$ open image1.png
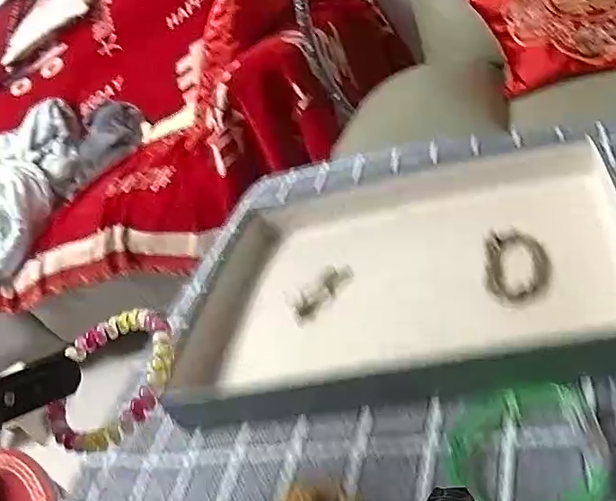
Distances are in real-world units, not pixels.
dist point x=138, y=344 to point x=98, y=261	0.45 m.
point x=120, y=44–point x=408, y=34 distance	0.89 m.
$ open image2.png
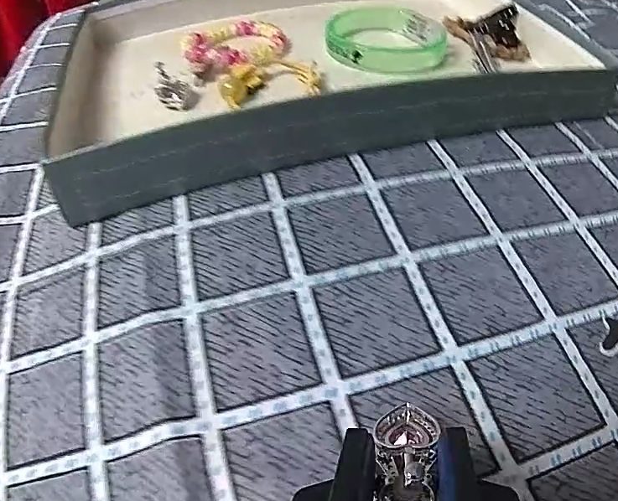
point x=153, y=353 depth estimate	0.16 m.
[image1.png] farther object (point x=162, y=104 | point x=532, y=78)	Point x=162, y=104.
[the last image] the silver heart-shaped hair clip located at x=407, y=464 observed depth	0.12 m.
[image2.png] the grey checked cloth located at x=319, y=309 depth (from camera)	0.17 m.
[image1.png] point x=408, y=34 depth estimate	1.63 m.
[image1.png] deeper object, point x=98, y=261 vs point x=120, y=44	Point x=120, y=44.
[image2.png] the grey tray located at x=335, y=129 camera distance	0.22 m.
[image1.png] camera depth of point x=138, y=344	1.61 m.
